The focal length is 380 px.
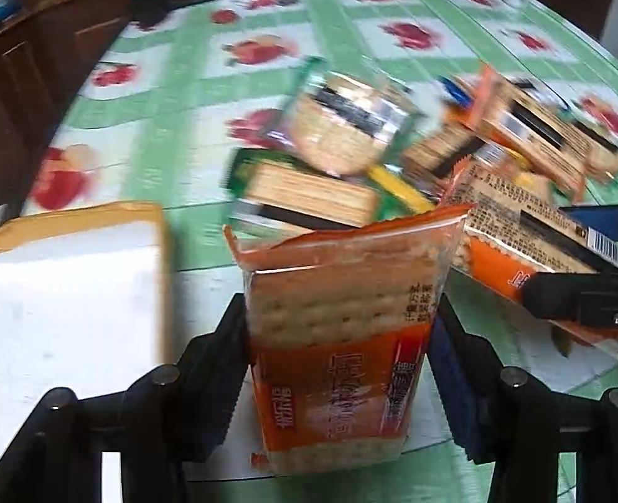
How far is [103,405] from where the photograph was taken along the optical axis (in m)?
0.07

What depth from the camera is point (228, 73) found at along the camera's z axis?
1.273 ft

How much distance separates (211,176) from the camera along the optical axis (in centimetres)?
29.4

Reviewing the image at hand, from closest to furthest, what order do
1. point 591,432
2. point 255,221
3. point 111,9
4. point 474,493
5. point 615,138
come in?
point 591,432
point 474,493
point 255,221
point 615,138
point 111,9

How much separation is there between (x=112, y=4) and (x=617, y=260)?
1.40 m

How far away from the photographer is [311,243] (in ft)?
0.29

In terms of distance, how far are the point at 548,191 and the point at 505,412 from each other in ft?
0.77

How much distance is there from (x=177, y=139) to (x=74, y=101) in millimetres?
166

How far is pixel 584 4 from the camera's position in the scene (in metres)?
1.02

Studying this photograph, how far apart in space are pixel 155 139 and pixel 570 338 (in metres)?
0.37

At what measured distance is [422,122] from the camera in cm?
32.1

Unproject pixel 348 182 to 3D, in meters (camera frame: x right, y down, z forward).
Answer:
(0.027, -0.047, 0.260)

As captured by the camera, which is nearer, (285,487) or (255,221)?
(285,487)

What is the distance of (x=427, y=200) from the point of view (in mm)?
230

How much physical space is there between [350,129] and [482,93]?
0.11 m

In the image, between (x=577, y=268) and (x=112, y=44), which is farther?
(x=112, y=44)

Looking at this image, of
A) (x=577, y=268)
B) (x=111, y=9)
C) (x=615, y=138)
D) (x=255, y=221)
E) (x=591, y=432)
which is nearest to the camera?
(x=591, y=432)

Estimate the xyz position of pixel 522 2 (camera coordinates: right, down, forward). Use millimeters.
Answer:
(399, -459, 522)

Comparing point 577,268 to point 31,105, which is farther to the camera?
point 31,105

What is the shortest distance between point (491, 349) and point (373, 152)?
0.19 meters

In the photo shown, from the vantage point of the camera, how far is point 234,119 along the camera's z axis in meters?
0.34

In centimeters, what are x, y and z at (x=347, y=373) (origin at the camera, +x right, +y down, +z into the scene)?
(1.1, 3.5, 10.5)

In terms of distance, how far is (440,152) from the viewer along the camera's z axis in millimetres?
245
